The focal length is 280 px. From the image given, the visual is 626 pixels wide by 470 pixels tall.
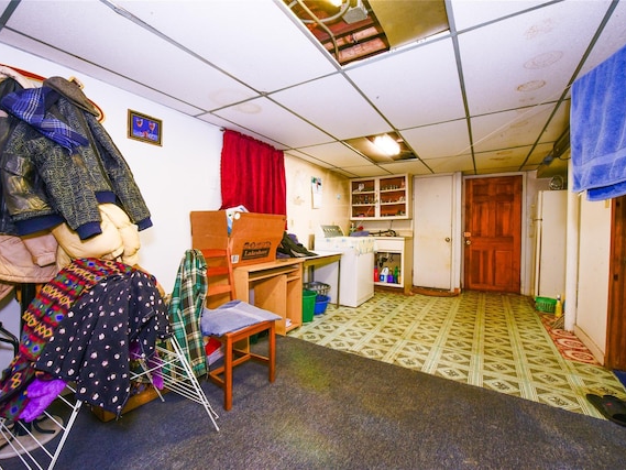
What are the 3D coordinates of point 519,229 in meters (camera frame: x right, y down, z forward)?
(3.53, -0.09, 4.88)

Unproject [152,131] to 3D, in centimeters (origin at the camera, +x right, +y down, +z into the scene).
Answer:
(-131, -84, 225)

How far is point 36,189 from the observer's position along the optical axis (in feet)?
4.15

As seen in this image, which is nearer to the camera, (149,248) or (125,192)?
(125,192)

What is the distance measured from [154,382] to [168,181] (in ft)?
5.17

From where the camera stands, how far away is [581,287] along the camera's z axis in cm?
292

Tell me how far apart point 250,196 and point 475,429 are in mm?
2656

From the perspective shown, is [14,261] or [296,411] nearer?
[14,261]

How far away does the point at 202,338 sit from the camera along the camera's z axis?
1.73 meters

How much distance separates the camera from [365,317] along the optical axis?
3.50 meters

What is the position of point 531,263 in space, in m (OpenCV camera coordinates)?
(3.67, 0.48, 4.80)

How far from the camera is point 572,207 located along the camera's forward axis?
3.07 meters

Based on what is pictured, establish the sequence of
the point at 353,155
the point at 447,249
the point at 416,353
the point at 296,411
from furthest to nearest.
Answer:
the point at 447,249 > the point at 353,155 > the point at 416,353 > the point at 296,411

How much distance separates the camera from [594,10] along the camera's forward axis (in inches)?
50.5

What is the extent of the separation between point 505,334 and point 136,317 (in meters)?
3.43

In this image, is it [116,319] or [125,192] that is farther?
[125,192]

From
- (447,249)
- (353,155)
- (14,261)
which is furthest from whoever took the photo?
(447,249)

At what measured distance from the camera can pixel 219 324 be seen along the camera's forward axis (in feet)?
5.74

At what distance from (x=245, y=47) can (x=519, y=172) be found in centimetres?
509

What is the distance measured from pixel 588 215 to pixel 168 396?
391cm

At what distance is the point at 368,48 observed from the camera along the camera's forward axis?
163 centimetres

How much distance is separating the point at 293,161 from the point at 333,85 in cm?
195

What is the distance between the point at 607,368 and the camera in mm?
2240
